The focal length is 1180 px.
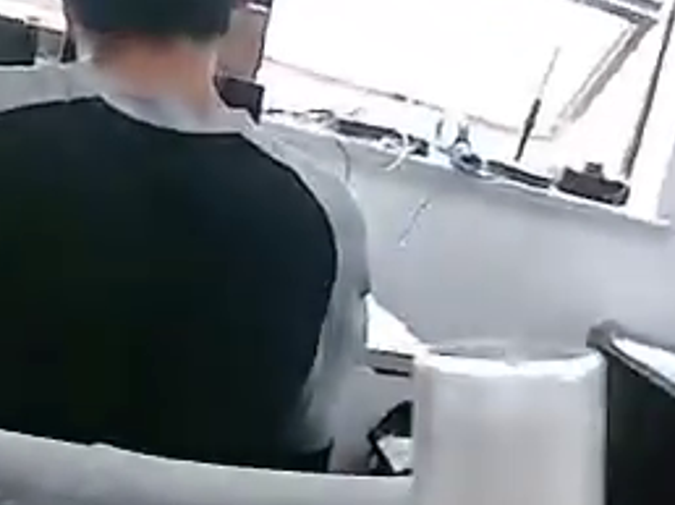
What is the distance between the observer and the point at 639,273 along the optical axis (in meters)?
2.437

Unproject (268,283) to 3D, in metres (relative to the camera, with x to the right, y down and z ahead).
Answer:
(-0.054, 0.025, 0.957)

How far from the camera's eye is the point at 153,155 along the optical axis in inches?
36.53

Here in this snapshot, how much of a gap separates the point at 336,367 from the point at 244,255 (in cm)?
13.7

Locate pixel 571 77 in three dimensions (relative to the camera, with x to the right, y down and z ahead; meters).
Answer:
(0.477, -0.361, 2.420)

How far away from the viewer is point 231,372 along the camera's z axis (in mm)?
957

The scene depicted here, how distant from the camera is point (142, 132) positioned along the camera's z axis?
0.929 metres

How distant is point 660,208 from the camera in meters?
2.418

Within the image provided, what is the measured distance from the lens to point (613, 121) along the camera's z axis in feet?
8.044

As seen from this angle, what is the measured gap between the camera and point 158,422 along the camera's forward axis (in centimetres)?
94.6

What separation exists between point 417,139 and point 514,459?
2271 mm

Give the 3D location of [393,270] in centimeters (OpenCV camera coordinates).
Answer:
(11.0, 3.5, 235.4)

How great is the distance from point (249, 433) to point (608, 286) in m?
1.588

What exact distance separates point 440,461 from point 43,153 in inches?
32.42

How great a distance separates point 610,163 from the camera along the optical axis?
2.466m

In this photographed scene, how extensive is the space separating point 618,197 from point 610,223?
5.9cm

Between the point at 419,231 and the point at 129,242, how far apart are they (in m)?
1.470

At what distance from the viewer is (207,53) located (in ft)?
3.184
